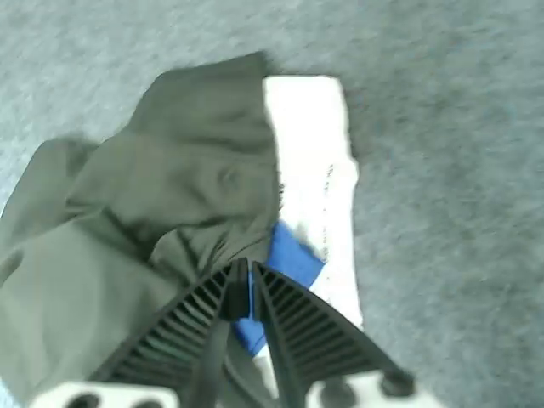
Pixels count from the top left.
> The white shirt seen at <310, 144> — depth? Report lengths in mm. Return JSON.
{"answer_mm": 273}
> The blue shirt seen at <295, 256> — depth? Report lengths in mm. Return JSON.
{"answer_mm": 266}
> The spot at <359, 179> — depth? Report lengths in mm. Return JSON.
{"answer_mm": 276}
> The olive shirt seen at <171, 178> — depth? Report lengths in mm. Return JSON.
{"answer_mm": 277}
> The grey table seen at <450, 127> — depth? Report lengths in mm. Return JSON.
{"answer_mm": 266}
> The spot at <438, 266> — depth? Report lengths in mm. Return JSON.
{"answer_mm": 265}
